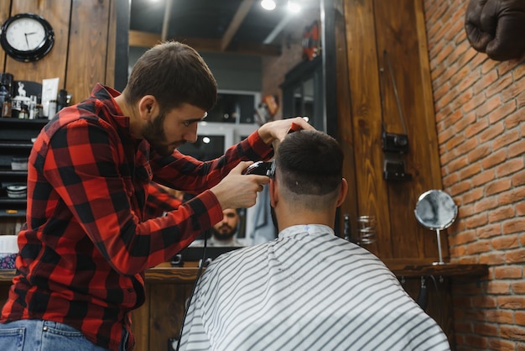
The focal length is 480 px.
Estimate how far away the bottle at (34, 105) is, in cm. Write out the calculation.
Opposite edges: (34, 95), (33, 119)
Physical size ~ 13.3 cm
Size in pixels = sqrt((34 - 33)**2 + (119 - 95)**2) = 24 px
Depth = focal length * physical size / size in pixels = 480 * 13.3 / 24 = 266.0 cm
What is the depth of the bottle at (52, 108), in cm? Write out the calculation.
Opposite edges: (52, 100), (50, 119)
Physical size ~ 11.0 cm
Size in pixels = sqrt((52 - 50)**2 + (119 - 100)**2) = 19 px
Depth = focal length * physical size / size in pixels = 480 * 11.0 / 19 = 277.9 cm
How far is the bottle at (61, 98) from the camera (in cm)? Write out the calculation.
Opposite edges: (62, 89), (61, 109)
Physical size ~ 11.6 cm
Size in pixels = sqrt((62 - 61)**2 + (109 - 89)**2) = 20 px
Depth = focal length * physical size / size in pixels = 480 * 11.6 / 20 = 278.4 cm
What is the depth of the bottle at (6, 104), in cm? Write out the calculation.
Opposite edges: (7, 94), (6, 117)
Physical size ~ 12.7 cm
Size in pixels = sqrt((7 - 6)**2 + (117 - 94)**2) = 23 px
Depth = focal length * physical size / size in pixels = 480 * 12.7 / 23 = 265.0 cm
